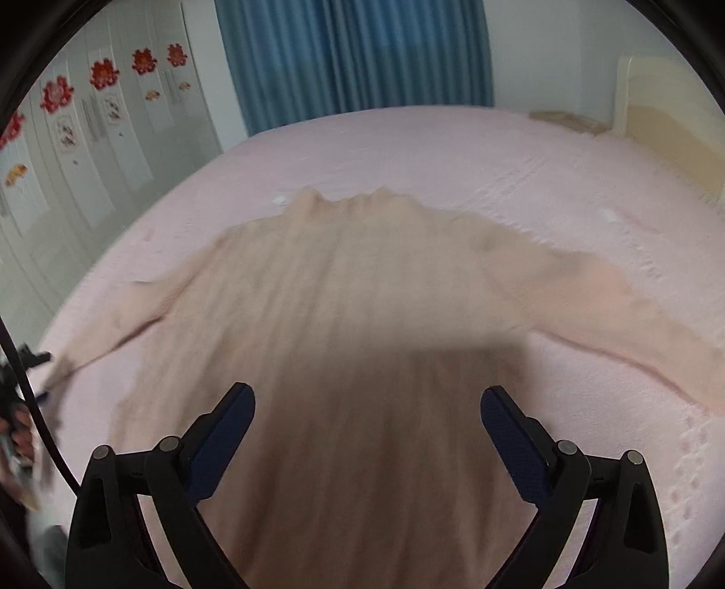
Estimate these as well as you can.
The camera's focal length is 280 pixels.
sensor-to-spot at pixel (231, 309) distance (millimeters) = 239
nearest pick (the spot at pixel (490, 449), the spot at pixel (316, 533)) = spot at pixel (316, 533)
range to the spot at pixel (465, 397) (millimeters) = 159
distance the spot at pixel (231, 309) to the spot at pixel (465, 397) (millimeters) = 212
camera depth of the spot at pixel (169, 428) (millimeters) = 161
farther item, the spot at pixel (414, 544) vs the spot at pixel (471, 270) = spot at pixel (471, 270)
